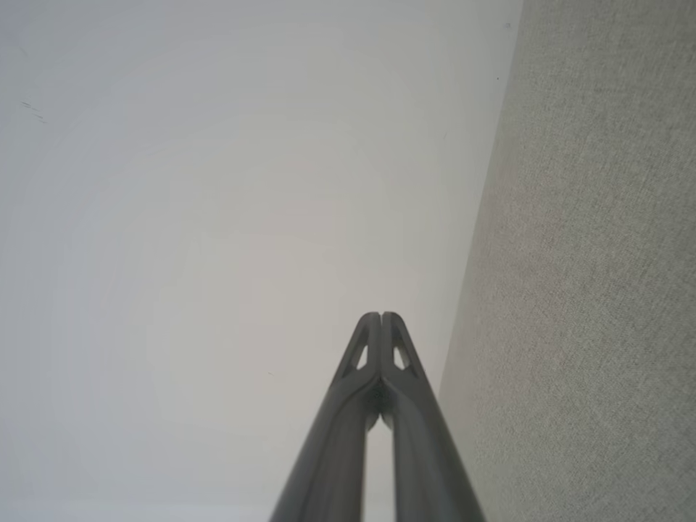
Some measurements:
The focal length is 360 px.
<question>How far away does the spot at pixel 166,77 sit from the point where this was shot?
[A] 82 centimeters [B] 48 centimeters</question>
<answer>B</answer>
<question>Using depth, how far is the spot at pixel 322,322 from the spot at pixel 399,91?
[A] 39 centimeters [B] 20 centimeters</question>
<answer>A</answer>
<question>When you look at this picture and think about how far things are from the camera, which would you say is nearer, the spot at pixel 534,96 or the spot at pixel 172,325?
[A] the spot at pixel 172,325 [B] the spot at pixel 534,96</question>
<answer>B</answer>
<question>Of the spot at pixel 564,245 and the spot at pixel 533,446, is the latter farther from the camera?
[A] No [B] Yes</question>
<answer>B</answer>
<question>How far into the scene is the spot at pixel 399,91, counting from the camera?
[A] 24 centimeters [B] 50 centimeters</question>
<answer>B</answer>
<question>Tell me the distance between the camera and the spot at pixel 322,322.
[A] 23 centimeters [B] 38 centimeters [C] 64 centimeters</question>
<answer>C</answer>
